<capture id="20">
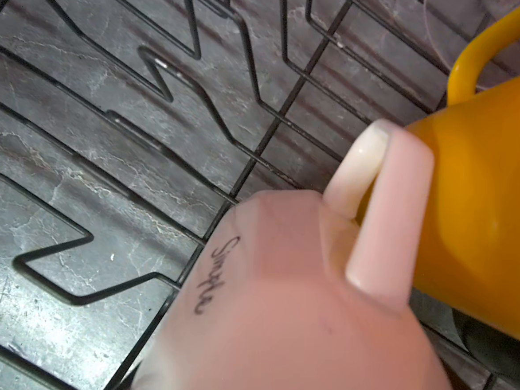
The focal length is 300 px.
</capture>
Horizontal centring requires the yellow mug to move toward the left.
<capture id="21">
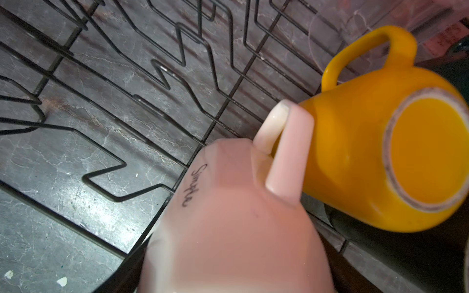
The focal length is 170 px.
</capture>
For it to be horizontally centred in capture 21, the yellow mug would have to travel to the left.
